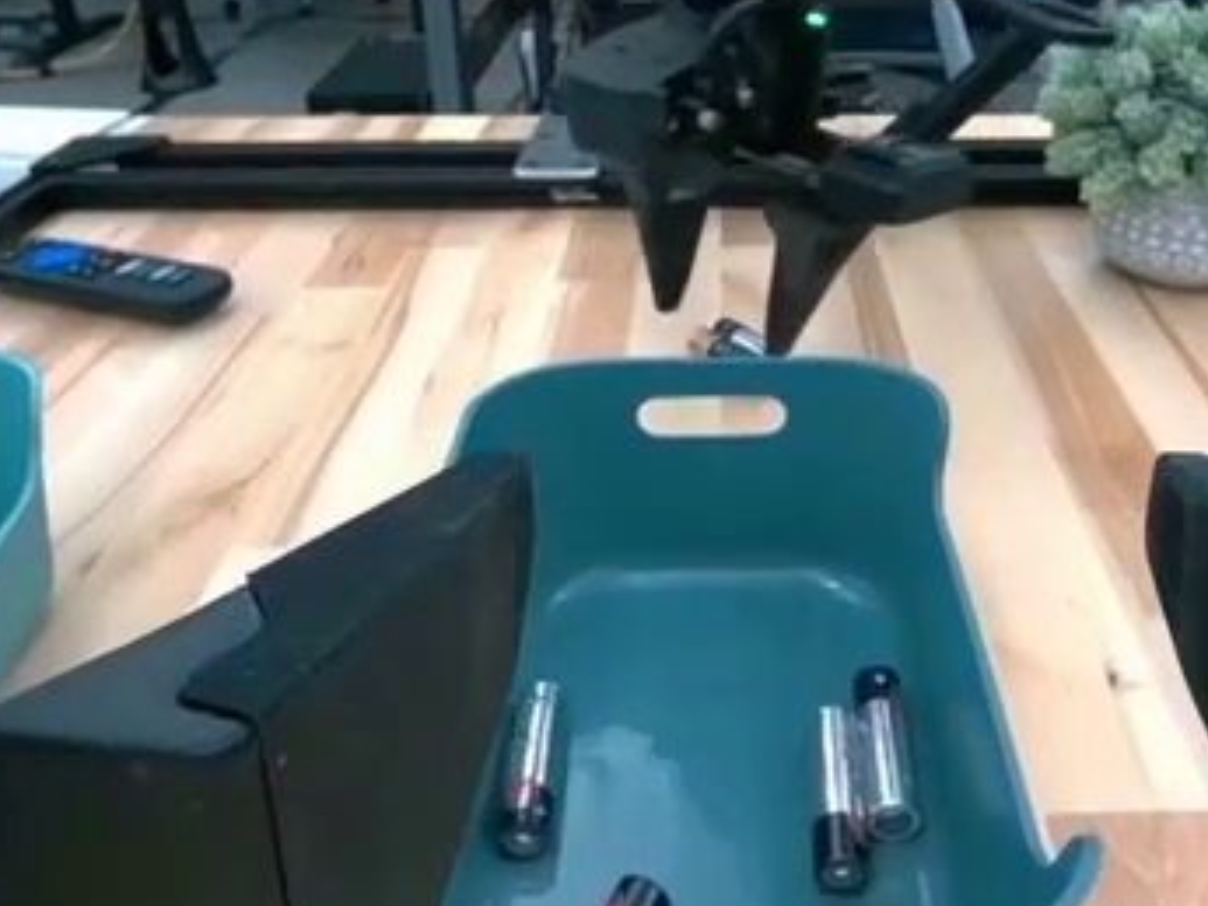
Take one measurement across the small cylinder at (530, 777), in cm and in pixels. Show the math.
True span ≈ 4.8 cm
Edges: (520, 859), (542, 682)
Span in the image = sqrt((542 - 520)^2 + (859 - 682)^2) = 178 px
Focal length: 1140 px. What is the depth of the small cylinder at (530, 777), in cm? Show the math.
Depth = focal length * true span / span in the image = 1140 * 4.8 / 178 = 30.7 cm
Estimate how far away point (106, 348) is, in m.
0.536
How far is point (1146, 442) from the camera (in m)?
0.466
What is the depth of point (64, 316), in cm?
56.2
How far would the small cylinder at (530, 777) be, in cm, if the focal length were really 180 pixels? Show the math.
Depth = focal length * true span / span in the image = 180 * 4.8 / 178 = 4.9 cm
